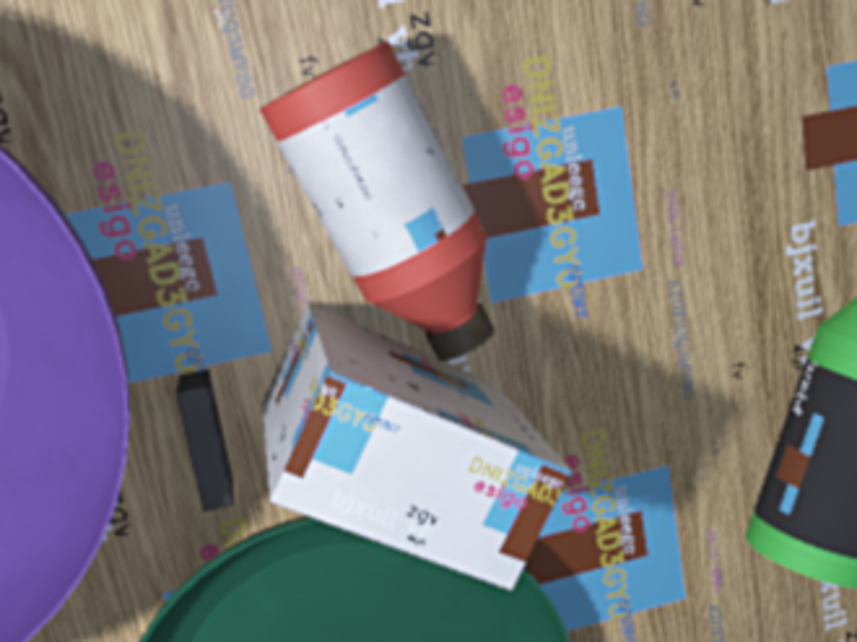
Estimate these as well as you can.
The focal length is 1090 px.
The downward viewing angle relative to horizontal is 75°.
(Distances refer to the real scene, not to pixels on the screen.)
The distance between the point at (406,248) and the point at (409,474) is 10.4 cm.
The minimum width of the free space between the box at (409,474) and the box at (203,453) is 2.1 cm.
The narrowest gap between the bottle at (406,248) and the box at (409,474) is 0.4 cm.
